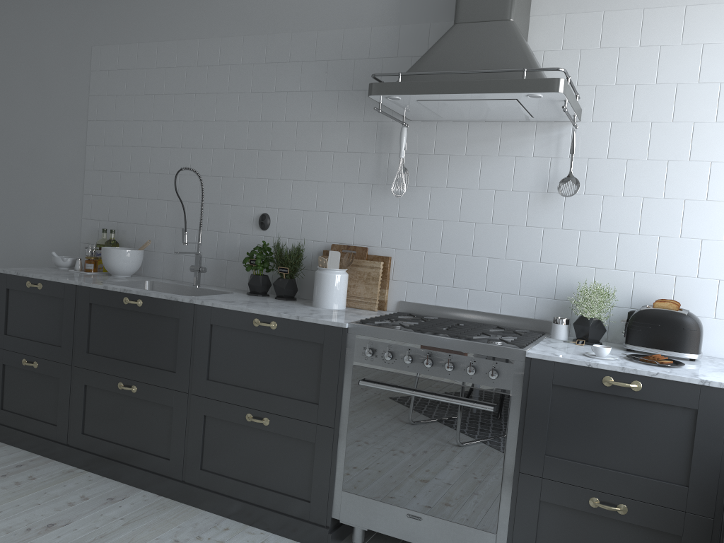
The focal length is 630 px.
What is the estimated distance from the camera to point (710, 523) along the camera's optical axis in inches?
85.3

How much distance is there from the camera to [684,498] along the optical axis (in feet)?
7.22

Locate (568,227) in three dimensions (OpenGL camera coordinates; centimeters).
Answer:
(97, 21, -294)

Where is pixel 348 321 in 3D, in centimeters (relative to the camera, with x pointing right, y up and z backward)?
(-6, -22, -283)

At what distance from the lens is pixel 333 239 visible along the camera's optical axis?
137 inches

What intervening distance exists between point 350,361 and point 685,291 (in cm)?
150

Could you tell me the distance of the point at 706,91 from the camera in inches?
106

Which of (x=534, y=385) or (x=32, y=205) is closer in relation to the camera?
(x=534, y=385)

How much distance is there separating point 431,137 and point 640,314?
1.33m

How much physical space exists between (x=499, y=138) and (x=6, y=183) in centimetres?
367

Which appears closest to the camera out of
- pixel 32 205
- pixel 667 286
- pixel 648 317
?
pixel 648 317

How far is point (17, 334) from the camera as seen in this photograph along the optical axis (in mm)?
3706

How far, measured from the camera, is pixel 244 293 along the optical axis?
357cm

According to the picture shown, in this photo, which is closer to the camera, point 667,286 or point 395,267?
point 667,286

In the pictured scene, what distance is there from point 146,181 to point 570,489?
3.09 m

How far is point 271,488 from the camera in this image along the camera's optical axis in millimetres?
2956

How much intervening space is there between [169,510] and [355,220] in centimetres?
175

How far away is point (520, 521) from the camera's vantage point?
2.45 meters

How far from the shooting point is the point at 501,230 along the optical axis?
3074 mm

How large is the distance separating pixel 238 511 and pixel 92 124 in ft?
9.10

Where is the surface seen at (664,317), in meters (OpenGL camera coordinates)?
(1.24, -0.19, -2.57)

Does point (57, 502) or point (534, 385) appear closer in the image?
point (534, 385)

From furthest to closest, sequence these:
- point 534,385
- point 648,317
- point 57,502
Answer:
point 57,502, point 648,317, point 534,385
